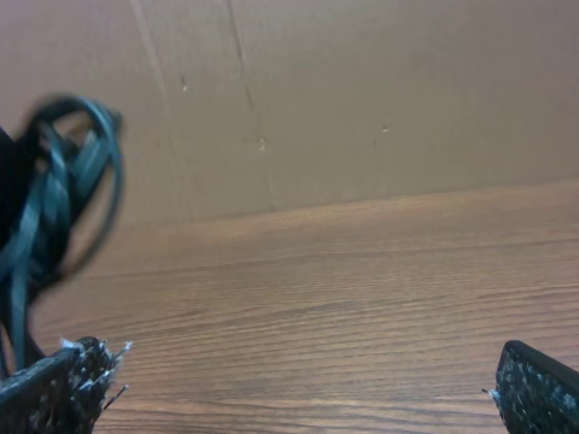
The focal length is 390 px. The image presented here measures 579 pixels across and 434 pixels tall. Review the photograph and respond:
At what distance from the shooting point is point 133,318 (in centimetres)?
46.2

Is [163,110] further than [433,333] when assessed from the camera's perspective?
Yes

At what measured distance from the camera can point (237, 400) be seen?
0.323 m

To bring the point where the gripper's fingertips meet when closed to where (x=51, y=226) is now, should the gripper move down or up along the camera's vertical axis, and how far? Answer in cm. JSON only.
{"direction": "up", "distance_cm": 3.1}

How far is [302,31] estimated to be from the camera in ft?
1.791

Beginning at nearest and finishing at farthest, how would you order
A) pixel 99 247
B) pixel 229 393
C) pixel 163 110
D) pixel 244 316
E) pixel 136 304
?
1. pixel 229 393
2. pixel 244 316
3. pixel 136 304
4. pixel 163 110
5. pixel 99 247

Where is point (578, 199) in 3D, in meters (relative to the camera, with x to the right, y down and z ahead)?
(0.383, -0.023, 0.496)

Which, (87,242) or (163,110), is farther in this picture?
(87,242)

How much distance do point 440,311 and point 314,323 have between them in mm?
122

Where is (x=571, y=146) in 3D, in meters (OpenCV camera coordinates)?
(0.407, -0.102, 0.541)

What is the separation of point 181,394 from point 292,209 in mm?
370

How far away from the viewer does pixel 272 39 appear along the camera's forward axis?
0.557 metres

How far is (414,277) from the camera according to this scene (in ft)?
1.381

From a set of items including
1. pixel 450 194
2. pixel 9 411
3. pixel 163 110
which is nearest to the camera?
pixel 9 411

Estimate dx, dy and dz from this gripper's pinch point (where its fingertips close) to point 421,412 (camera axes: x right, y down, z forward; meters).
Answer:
(0.091, 0.107, 0.182)

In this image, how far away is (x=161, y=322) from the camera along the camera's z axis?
0.443 meters

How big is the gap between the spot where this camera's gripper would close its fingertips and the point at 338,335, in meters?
0.285

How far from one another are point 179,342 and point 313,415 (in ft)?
0.564

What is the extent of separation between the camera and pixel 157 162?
26.34 inches

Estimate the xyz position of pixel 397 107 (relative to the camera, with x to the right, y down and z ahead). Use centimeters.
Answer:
(15.9, -16.0, 56.5)

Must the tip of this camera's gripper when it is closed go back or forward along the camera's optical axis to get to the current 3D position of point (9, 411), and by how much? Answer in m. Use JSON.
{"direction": "back", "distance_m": 0.031}

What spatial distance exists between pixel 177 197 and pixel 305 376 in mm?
447

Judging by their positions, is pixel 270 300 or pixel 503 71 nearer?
pixel 270 300

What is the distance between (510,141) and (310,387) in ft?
1.510

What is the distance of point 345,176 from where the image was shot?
62.1cm

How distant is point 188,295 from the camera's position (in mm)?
482

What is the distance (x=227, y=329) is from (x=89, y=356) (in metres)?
0.334
